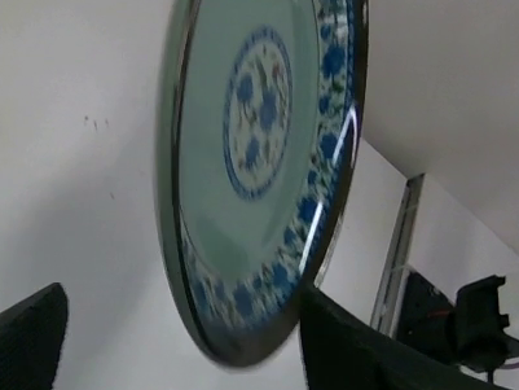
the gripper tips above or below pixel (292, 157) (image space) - below
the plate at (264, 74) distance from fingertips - 72 mm
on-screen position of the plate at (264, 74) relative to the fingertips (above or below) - above
